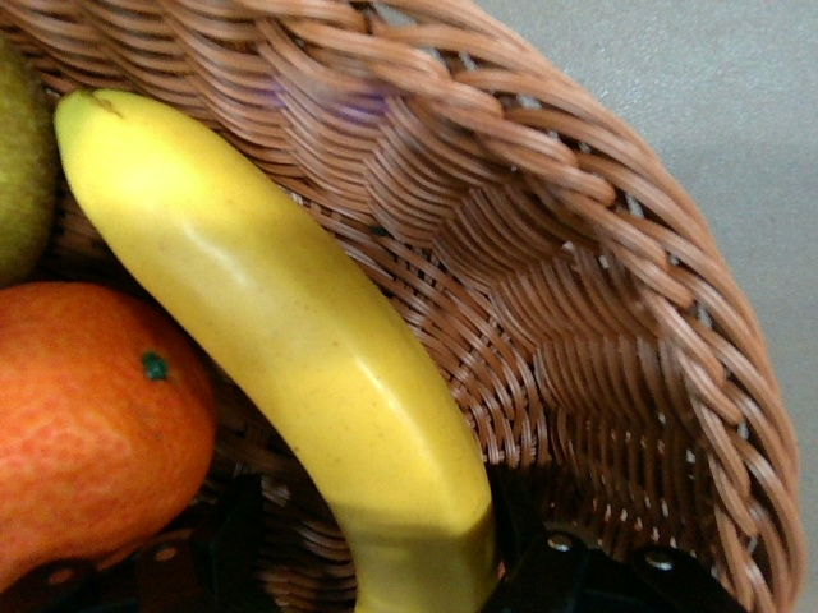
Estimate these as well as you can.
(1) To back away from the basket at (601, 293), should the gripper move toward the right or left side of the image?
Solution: left
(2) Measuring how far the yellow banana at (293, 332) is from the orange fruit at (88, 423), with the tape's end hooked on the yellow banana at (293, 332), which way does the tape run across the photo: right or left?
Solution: left
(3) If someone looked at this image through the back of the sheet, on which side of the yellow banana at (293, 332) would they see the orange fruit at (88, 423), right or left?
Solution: right
